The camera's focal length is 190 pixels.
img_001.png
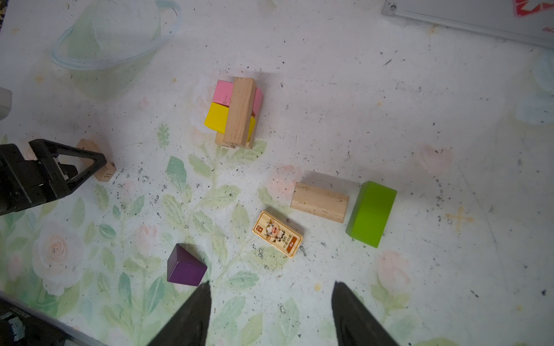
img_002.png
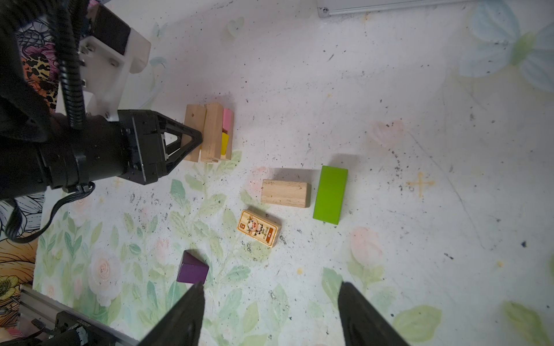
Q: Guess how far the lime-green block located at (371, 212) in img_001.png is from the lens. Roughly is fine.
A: 20 cm
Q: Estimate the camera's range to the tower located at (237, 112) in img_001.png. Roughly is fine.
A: 23 cm
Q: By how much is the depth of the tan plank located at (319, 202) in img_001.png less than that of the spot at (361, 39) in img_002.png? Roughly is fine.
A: 4 cm
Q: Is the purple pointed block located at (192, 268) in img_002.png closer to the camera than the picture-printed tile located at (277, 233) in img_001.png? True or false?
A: false
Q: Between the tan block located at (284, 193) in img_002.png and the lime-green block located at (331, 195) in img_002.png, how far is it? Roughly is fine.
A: 6 cm
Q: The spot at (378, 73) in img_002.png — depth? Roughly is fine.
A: 24 cm
